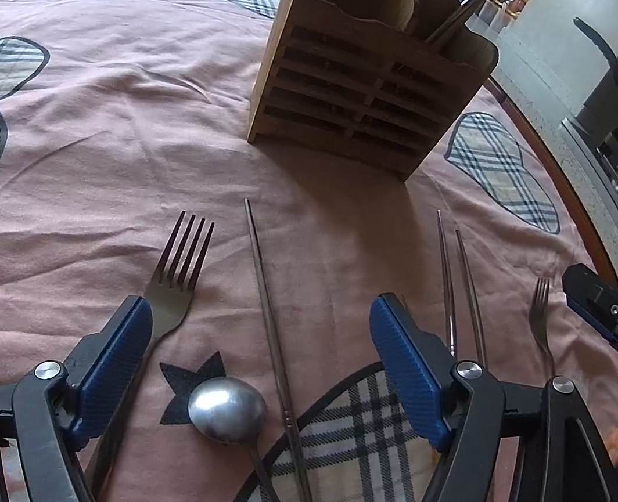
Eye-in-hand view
Distance, the surface at x=509, y=87 to the surface at x=141, y=315?
It comes to 66.4 cm.
Distance, the surface at x=319, y=104 to the surface at x=444, y=104?
It comes to 9.2 cm.
Distance, the surface at x=553, y=219 to the surface at x=195, y=437?
It comes to 44.7 cm.
depth from camera for the surface at x=195, y=437
It's about 13.9 cm away.
